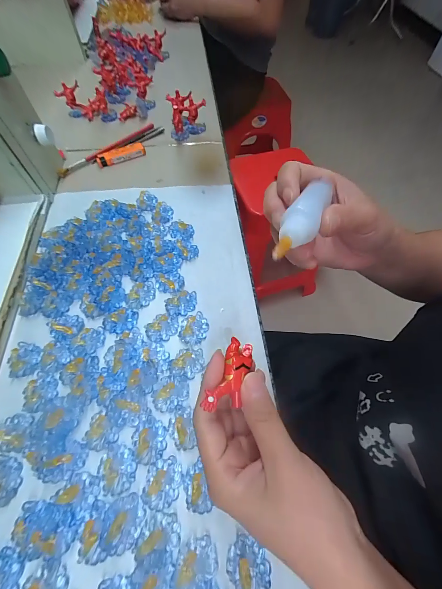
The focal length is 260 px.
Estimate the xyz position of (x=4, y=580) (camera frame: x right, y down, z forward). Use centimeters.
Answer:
(-15.8, 20.9, 18.9)

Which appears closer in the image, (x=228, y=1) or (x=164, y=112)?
(x=164, y=112)

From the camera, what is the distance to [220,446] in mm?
147

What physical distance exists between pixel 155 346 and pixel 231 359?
14.2 cm

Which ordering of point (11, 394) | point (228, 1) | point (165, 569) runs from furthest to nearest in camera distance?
point (228, 1) → point (11, 394) → point (165, 569)

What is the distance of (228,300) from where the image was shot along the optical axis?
12.24 inches

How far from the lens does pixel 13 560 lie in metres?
0.194

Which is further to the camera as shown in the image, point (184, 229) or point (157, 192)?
point (157, 192)

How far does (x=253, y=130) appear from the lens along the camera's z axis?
1.052 metres

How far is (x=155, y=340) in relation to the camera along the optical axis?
0.283 m

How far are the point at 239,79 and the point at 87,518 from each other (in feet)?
3.958

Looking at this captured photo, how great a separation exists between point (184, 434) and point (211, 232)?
251mm

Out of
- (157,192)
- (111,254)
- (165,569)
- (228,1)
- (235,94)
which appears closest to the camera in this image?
(165,569)

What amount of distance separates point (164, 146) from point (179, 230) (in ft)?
0.663

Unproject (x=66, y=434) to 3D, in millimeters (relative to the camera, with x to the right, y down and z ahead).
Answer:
(-137, 123, 230)

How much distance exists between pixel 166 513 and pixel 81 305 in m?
0.224

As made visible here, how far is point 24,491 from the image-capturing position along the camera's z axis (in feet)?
0.713

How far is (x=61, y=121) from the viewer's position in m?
0.528

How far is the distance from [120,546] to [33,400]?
148 mm

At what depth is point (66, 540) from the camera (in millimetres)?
196

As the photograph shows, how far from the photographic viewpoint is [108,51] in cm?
61.0

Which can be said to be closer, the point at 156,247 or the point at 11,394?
the point at 11,394

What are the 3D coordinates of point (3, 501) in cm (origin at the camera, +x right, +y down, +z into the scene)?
(-17.7, 16.9, 21.2)
